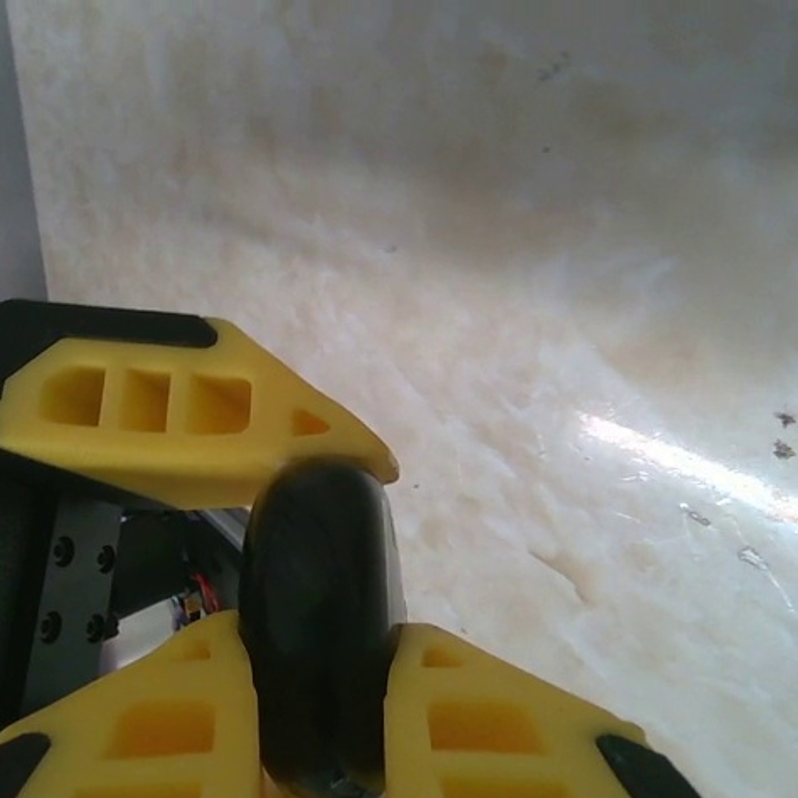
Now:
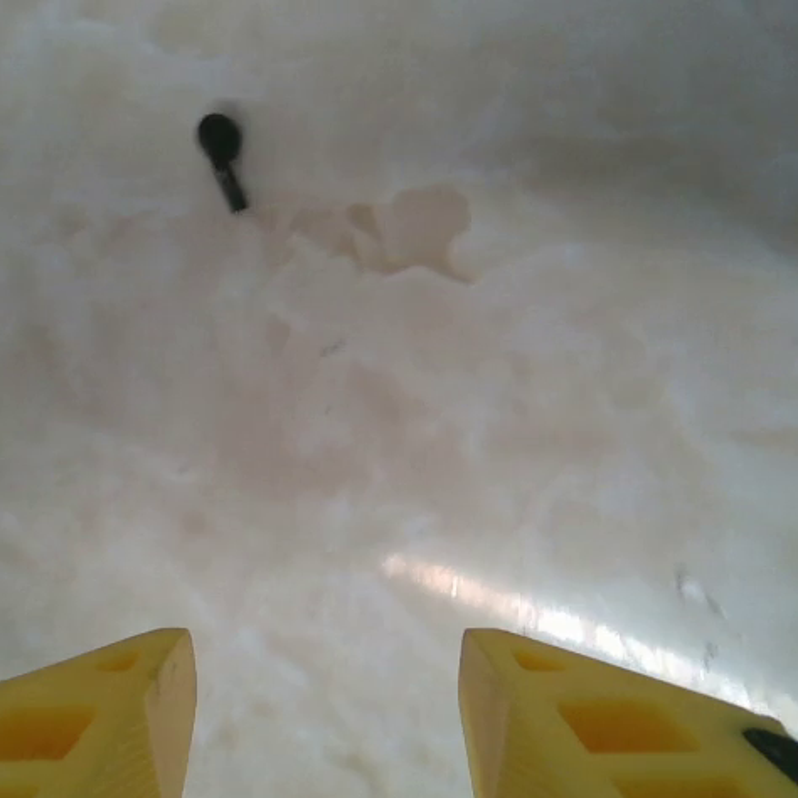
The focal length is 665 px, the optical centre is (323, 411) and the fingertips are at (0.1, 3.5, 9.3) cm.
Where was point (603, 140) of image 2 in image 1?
out of view
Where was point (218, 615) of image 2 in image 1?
[423, 407]
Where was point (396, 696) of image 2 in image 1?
[611, 490]
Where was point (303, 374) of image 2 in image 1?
[520, 110]
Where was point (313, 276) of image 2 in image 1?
out of view
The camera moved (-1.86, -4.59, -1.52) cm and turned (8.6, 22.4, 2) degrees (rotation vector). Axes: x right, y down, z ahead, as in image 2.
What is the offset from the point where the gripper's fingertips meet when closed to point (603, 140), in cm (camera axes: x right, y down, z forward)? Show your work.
In image 1: out of view, so can't triangulate
Depth by eye: about 17.1 cm
Right of the camera = (x - centre x) * depth / focal length = (603 - 323) * 17.1 / 665 = 7.2 cm
Down from the camera = (y - centre y) * depth / focal length = (140 - 411) * 17.1 / 665 = -7.0 cm
Offset = (right, down, depth) - fingertips = (7.2, -7.0, 17.1) - (0.1, 3.5, 9.3) = (7.1, -10.5, 7.8) cm
Between the fingers? no
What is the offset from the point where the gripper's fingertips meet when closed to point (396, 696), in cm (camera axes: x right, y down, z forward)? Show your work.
In image 1: (611, 490)
Lens distortion: small
Without the rotation = (611, 490) rotated by (-8.6, -22.4, -2) degrees = (342, 579)
Parallax in y = 579 - 696 = -117 px
Pixels from centre = 579 - 411 = 168 px
Depth = (focal length * move down - pixels from centre * move ahead) / parallax = (665 * (-4.59) - 168 * (-1.52)) / (-117) = (-3052.35 - (-255.36)) / (-117) = -2796.99 / (-117) = 23.9 cm
Right of the camera = (x - centre x) * depth / focal length = (396 - 323) * 23.9 / 665 = 2.6 cm
Down from the camera = (y - centre y) * depth / focal length = (696 - 411) * 23.9 / 665 = 10.2 cm
Offset = (right, down, depth) - fingertips = (2.6, 10.2, 23.9) - (0.1, 3.5, 9.3) = (2.5, 6.7, 14.6) cm
Between the fingers? no
